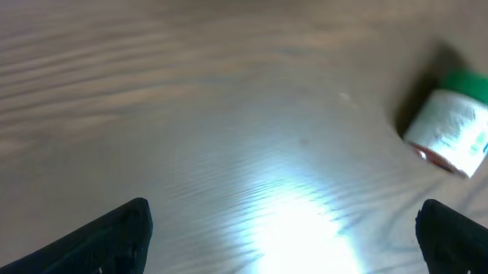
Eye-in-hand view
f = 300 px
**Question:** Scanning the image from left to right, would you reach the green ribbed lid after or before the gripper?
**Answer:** after

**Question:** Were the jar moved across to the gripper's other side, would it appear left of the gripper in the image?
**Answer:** yes

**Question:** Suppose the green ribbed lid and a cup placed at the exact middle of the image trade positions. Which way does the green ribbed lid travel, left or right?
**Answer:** left

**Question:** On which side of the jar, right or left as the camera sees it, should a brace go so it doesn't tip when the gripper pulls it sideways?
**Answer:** left

